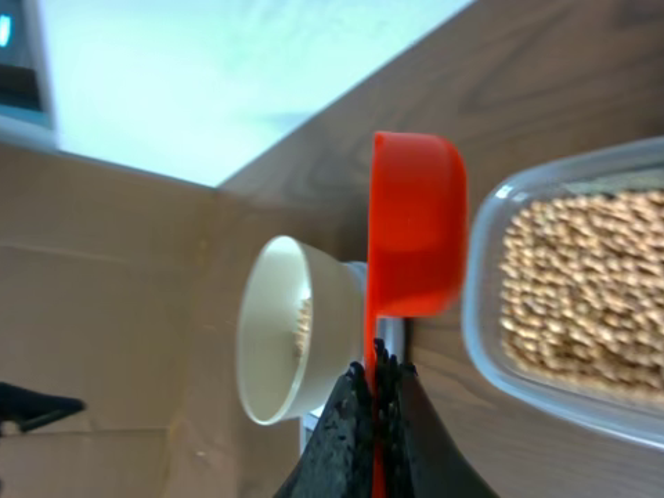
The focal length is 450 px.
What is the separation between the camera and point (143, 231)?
109.9cm

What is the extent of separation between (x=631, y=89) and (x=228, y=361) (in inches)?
28.97

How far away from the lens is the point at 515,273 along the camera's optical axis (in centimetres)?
24.2

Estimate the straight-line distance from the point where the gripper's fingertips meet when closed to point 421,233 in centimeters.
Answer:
4.2

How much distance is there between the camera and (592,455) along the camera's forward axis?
24.0cm

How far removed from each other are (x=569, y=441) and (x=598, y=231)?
0.427 feet

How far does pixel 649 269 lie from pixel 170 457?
1.112m

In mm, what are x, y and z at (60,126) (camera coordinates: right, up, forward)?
(-510, 231, 877)

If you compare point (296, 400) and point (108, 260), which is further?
point (108, 260)

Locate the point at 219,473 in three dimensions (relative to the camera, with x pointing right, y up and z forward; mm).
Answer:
(-187, -376, 763)

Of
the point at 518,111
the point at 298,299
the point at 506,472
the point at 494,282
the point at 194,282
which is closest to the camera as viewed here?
the point at 494,282

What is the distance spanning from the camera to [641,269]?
0.636ft

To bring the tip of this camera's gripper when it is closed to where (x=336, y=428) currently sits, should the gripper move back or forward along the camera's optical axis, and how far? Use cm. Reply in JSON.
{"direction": "back", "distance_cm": 1.9}

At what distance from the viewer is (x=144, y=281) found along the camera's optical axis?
109.5 centimetres

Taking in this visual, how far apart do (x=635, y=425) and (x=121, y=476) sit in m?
1.158

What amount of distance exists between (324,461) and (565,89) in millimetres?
317

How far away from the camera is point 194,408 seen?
0.963 m

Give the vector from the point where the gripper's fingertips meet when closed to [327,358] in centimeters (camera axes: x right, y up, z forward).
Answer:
(-1.0, -5.2, 25.9)

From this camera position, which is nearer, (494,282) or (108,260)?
(494,282)

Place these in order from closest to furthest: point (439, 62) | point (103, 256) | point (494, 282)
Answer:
1. point (494, 282)
2. point (439, 62)
3. point (103, 256)

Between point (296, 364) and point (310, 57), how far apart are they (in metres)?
0.352

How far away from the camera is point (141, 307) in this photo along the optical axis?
3.572ft

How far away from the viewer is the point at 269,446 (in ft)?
2.018

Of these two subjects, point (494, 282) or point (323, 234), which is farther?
point (323, 234)

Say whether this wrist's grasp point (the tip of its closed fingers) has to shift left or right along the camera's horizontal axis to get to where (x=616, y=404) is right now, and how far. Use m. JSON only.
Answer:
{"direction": "right", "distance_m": 0.109}

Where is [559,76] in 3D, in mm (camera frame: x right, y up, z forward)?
(161, 122, 305)

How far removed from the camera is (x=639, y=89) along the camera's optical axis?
9.93 inches
